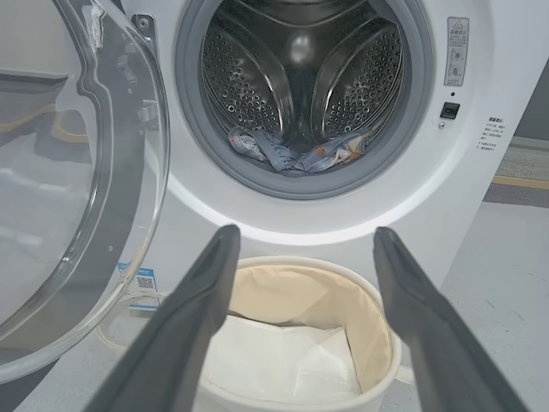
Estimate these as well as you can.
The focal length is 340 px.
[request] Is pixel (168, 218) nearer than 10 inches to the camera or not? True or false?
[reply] False
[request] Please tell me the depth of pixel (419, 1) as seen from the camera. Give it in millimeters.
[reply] 357 millimeters
